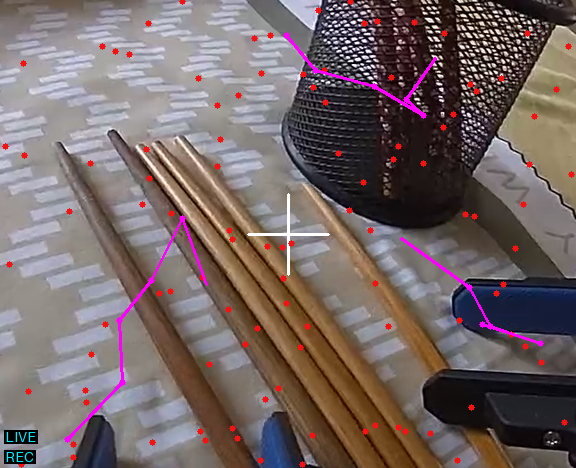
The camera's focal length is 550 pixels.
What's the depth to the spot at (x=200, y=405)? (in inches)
That's 5.2 in.

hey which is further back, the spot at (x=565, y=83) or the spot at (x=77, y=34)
The spot at (x=565, y=83).

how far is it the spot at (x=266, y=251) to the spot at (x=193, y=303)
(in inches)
approx 1.2 in

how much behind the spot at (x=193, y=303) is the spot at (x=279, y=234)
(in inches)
Depth difference is 1.1 in.

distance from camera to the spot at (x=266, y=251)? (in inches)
It's roughly 6.8 in from the lens.

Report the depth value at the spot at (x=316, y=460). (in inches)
The spot at (x=316, y=460) sits about 5.2 in away.

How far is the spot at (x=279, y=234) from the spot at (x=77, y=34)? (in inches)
It comes to 5.9 in.

